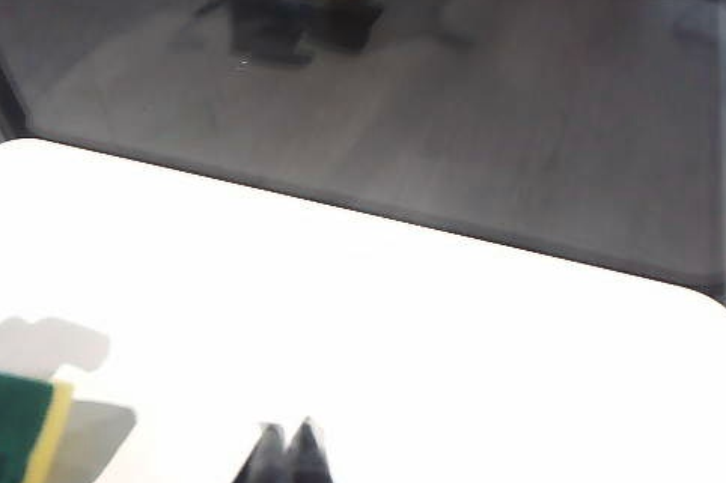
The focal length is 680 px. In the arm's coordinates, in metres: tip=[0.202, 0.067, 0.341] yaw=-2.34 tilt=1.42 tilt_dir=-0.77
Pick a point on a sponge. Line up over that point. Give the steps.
Sponge: at (3, 450)
Spot straight below the gripper: below the picture
Error right in the picture ≈ -0.220 m
Error up in the picture ≈ 0.151 m
Picture right, in the arm's axes = (cos(yaw), sin(yaw)) = (cos(-2.34), sin(-2.34)) = (-0.696, -0.718)
Picture up, in the arm's axes = (-sin(yaw), cos(yaw)) = (0.718, -0.696)
Move = error right · picture right + error up · picture up = -0.220 · (-0.696, -0.718) + 0.151 · (0.718, -0.696) = (0.262, 0.053) m
Target = tip + move = (0.202, 0.067) + (0.262, 0.053) = (0.464, 0.120) m
Distance to move = √(0.262² + 0.053²) = 0.267 m
Already lined up (within 0.02 m)? 0.267 ≥ 0.02, so no
